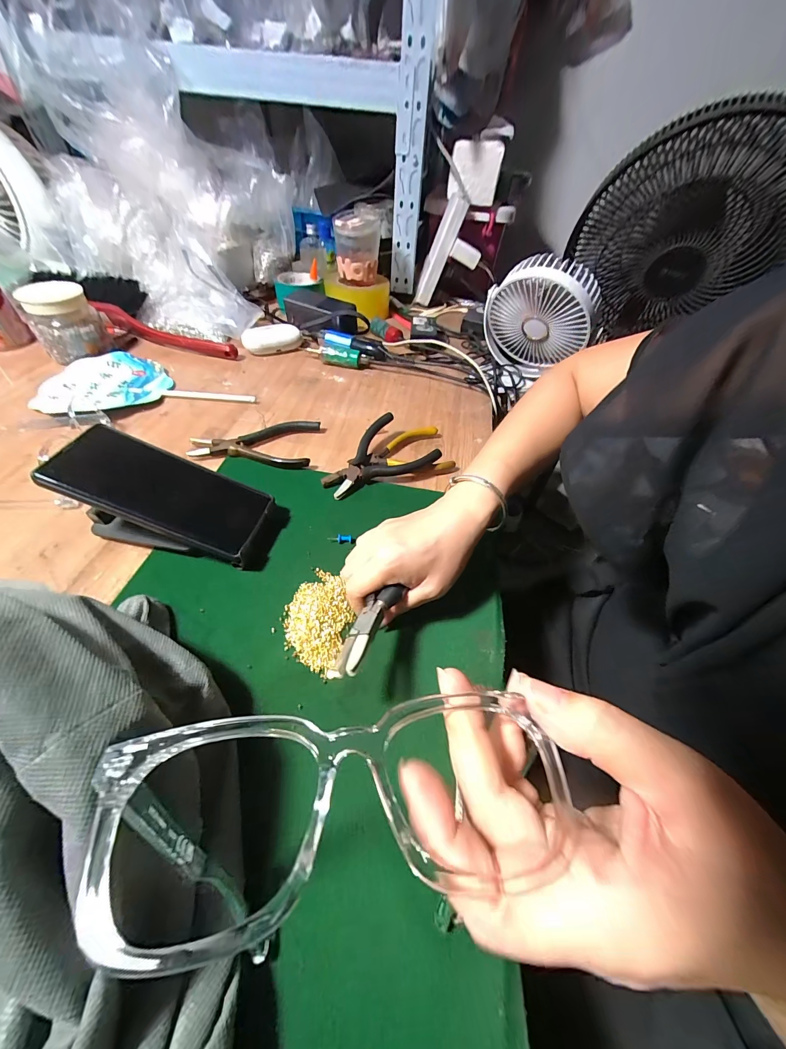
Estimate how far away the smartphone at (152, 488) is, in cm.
30.4
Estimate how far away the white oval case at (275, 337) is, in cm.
56.8
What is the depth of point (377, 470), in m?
0.389
